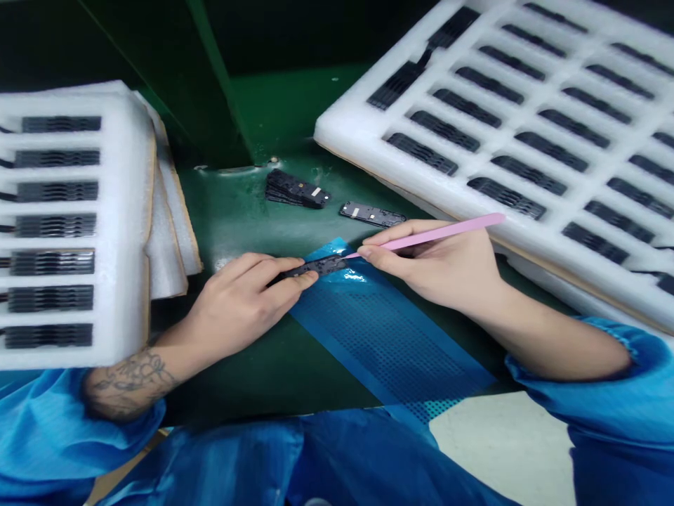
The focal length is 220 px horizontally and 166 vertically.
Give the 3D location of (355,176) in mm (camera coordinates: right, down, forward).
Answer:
(18, -113, 256)

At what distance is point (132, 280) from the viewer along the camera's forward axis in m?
0.135

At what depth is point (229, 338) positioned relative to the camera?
15.9cm

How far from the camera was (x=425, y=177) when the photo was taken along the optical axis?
203mm

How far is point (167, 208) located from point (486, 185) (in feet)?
0.944

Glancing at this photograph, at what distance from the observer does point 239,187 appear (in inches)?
9.00

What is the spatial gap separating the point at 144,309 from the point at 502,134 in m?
0.351

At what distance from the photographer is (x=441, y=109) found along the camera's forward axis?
8.22 inches

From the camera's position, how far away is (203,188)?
0.222 metres

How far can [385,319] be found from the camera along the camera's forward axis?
0.822 feet

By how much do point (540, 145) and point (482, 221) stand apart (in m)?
0.126

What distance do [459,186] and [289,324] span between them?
22.9 cm

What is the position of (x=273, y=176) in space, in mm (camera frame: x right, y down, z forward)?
(-65, -103, 218)

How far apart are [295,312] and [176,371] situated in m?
0.121

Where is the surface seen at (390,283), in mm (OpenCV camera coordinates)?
(54, 43, 252)

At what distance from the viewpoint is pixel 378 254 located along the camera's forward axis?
0.200 metres

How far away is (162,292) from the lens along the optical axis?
156mm
